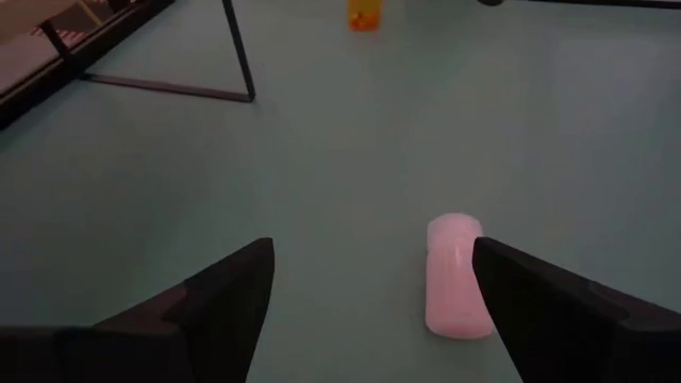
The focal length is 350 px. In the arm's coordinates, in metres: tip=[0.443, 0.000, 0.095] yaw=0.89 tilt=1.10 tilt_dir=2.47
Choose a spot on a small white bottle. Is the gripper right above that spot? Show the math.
Small white bottle: pixel (458, 273)
Where the gripper would land: (367, 356)
Offset right in the image ≈ 0.046 m
Offset up in the image ≈ 0.029 m
Image right, in the arm's axes = (cos(yaw), sin(yaw)) = (cos(0.89), sin(0.89)) = (0.629, 0.777)
Image up, in the arm's axes = (-sin(yaw), cos(yaw)) = (-0.777, 0.629)
Move = offset right × image right + offset up × image up = 0.046 × (0.629, 0.777) + 0.029 × (-0.777, 0.629) = (0.006, 0.054) m
Target = tip + move = (0.443, 0.000) + (0.006, 0.054) = (0.449, 0.054) m
Length of the move = √(0.006² + 0.054²) = 0.054 m
Lined up (within 0.02 m)? 0.054 ≥ 0.02, so no
